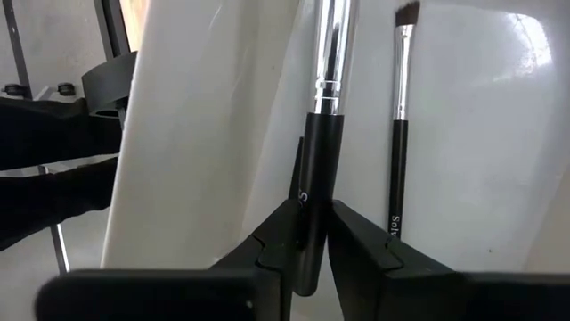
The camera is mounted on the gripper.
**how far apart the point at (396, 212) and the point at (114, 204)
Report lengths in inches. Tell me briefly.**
Close to 4.3 inches.

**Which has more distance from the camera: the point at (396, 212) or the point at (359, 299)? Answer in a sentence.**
My answer is the point at (396, 212).

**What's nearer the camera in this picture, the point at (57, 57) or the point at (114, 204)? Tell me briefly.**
The point at (114, 204).

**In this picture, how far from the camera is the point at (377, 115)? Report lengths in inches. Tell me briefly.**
5.1 inches, roughly.

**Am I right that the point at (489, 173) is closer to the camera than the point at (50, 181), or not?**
yes

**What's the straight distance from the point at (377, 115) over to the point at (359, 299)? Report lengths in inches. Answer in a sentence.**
I get 3.3 inches.

